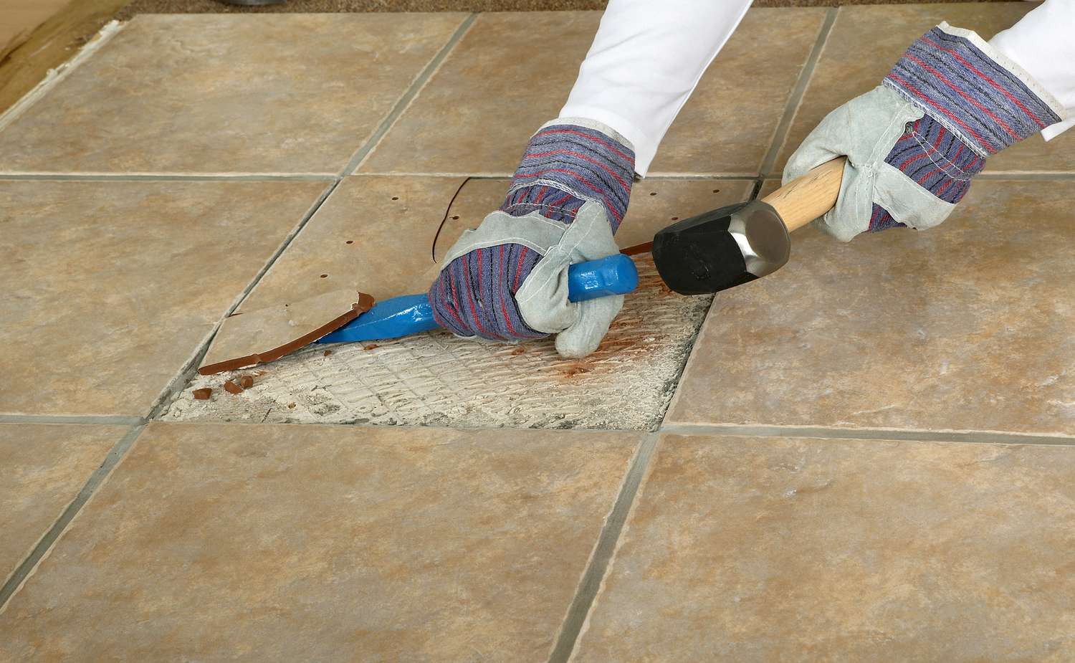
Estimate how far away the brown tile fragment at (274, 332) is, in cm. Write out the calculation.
Edge pixels: (207, 348), (368, 309)
Actual size ~ 11.1 cm
Apparent size = sqrt((368 - 207)**2 + (348 - 309)**2) = 166 px
Focal length ~ 3090 px
Distance = focal length * actual size / apparent size = 3090 * 11.1 / 166 = 206.6 cm
